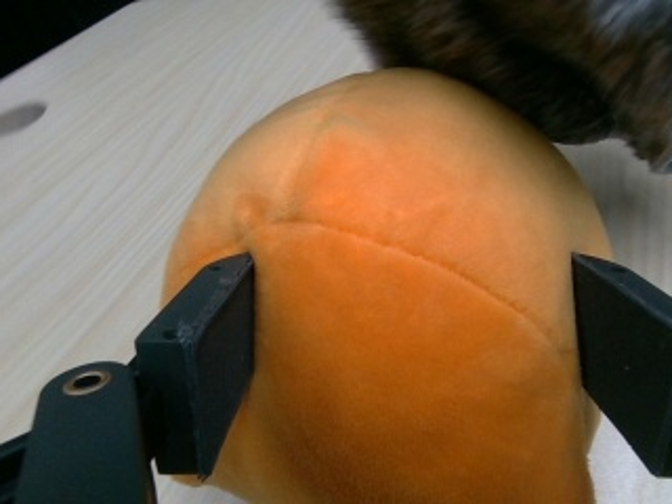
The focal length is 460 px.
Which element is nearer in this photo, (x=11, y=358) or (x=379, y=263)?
(x=379, y=263)

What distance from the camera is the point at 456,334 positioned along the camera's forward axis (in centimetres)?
7.8

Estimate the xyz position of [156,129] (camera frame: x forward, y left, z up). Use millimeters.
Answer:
(336, 128, 88)

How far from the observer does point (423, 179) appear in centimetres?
8.3

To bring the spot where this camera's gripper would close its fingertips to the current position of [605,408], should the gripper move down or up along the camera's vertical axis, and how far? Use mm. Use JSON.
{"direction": "down", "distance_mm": 21}

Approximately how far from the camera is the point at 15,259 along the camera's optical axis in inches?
10.45

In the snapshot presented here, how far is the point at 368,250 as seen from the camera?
7.9cm

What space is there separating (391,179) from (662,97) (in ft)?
0.288

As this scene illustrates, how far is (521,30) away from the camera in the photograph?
112 mm

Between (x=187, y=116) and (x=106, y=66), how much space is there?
0.156m

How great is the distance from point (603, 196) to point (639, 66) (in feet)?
0.390

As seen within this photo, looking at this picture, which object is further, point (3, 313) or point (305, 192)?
point (3, 313)

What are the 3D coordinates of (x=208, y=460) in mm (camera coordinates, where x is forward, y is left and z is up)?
(72, 19, -32)

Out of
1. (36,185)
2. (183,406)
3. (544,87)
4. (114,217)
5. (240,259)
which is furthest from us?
(36,185)

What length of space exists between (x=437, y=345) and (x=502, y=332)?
12mm

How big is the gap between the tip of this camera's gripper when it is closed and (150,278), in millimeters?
165

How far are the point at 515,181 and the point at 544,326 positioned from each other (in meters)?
0.029

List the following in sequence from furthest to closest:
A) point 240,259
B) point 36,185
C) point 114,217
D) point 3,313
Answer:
point 36,185 > point 114,217 > point 3,313 > point 240,259

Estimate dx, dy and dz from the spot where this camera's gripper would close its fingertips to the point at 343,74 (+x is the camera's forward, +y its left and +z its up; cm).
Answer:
(22.8, 1.2, 14.0)

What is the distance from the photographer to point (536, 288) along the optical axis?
3.18 inches

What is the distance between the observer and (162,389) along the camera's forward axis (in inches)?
2.61

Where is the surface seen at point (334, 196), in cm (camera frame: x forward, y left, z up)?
(8.3, 0.0, 1.0)

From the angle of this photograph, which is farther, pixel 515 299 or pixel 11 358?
pixel 11 358

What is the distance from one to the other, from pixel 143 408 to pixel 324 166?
4.9cm

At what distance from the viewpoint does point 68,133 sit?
0.357 m

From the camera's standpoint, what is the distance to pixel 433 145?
0.087 metres

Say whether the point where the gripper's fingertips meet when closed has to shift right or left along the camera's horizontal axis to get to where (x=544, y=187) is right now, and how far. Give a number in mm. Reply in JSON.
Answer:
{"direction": "right", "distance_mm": 26}
